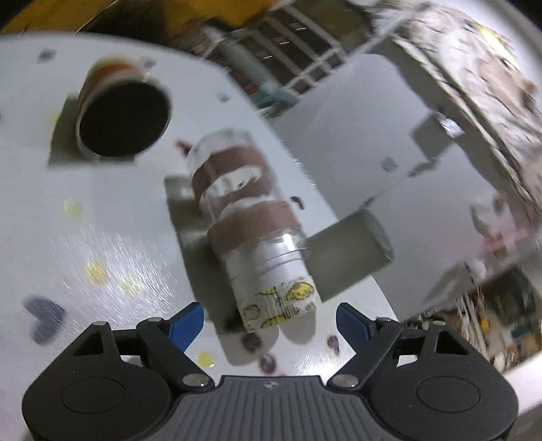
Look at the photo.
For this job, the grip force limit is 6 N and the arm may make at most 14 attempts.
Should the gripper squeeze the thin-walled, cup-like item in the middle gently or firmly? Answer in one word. Gently
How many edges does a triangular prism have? Nine edges
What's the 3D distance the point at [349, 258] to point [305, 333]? 9.3 centimetres.
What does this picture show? A gripper's two black fingers reach toward several cup-like objects on a pale surface with yellow and purple spots, with a blurry background behind.
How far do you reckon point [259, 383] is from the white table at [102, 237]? 15.4 centimetres.
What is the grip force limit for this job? The grip force limit is 6 N.
